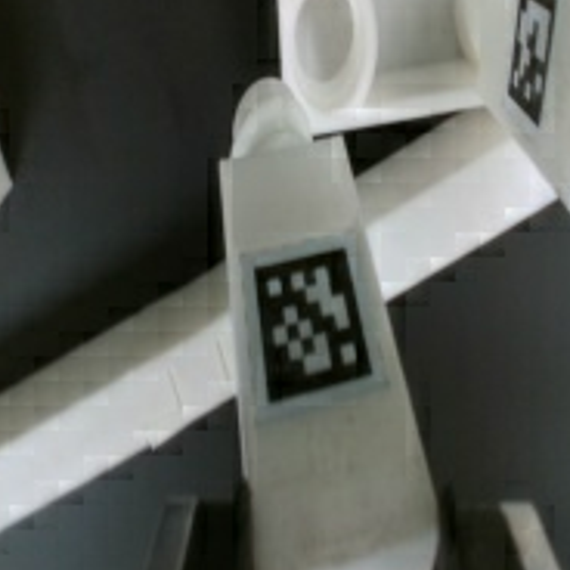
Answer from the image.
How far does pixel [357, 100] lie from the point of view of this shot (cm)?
~17.2 centimeters.
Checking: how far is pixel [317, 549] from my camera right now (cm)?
~7.1 centimeters.
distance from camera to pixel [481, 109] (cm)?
~19.5 centimeters.
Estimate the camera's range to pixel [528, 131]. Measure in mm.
~141 millimeters.
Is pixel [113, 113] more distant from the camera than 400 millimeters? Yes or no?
No.
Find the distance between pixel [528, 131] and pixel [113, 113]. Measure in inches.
~5.9 inches.
